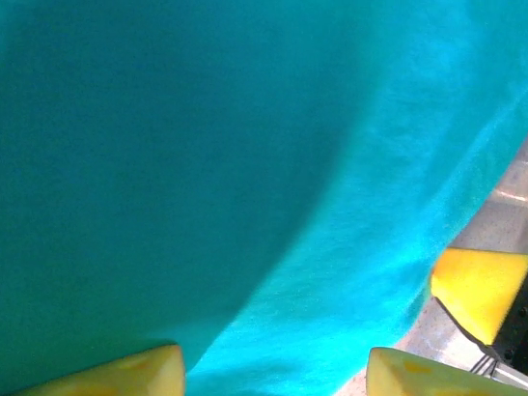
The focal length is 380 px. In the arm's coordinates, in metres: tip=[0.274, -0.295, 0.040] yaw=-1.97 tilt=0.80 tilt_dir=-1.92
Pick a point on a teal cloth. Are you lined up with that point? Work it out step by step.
Teal cloth: at (235, 179)
Spot straight below the gripper: (233, 338)
Error right in the picture ≈ 0.001 m
Error up in the picture ≈ 0.045 m
Picture right, in the arm's axes = (cos(yaw), sin(yaw)) = (cos(-1.97), sin(-1.97)) = (-0.389, -0.921)
Picture up, in the arm's axes = (-sin(yaw), cos(yaw)) = (0.921, -0.389)
Move = error right · picture right + error up · picture up = 0.001 · (-0.389, -0.921) + 0.045 · (0.921, -0.389) = (0.041, -0.018) m
Goal = tip + move = (0.274, -0.295) + (0.041, -0.018) = (0.315, -0.313) m
Length of the move = √(0.041² + (-0.018)²) = 0.045 m
Lined up (within 0.02 m)? 0.045 ≥ 0.02, so no
